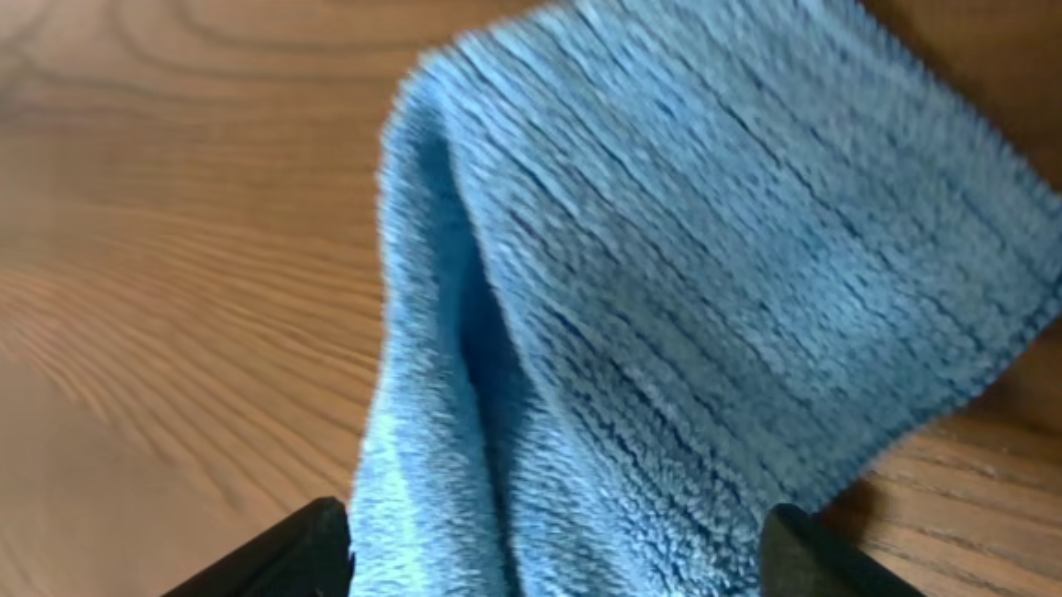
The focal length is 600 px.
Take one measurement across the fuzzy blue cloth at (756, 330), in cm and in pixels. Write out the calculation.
Actual span ≈ 13.0 cm
Edge pixels: (388, 328), (1038, 332)
Span in pixels = √((1038 − 388)² + (332 − 328)²) = 650 px
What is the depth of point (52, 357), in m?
0.453
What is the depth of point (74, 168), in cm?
40.3
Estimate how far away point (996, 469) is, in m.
0.106
